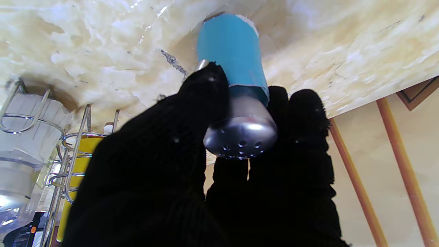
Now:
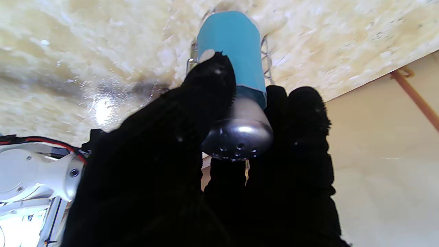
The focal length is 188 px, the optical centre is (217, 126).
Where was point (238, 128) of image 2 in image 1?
moved
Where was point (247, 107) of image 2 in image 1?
moved
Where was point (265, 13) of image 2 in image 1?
[107, 90]
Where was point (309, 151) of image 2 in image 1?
on the gripper
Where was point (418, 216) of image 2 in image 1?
out of view
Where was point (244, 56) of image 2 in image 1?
moved
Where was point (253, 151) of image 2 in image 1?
on the gripper
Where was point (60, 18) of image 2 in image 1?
out of view
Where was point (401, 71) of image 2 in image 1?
hidden
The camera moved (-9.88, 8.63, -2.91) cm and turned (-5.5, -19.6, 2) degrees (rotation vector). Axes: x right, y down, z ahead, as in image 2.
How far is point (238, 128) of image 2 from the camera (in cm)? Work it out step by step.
In image 1: it moved, so can't triangulate
Estimated depth ≈ 9.7 cm
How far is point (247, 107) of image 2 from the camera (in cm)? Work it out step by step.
In image 1: it moved, so can't triangulate
Estimated depth ≈ 10.3 cm
